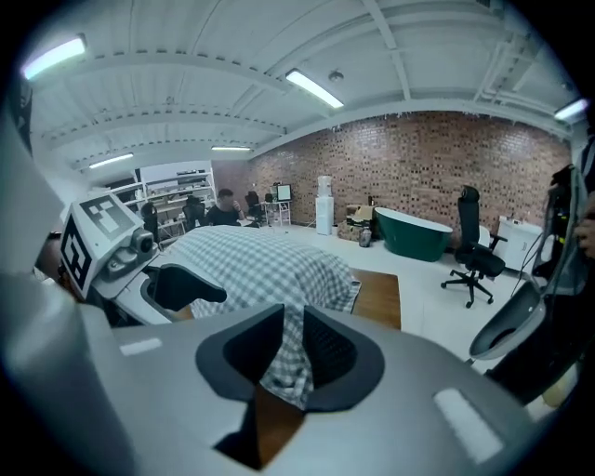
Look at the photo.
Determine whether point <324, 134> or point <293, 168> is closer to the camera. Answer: point <324, 134>
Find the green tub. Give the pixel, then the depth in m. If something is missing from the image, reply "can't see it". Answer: <415, 234>, 1.67 metres
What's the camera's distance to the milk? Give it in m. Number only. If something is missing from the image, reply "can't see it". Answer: can't see it
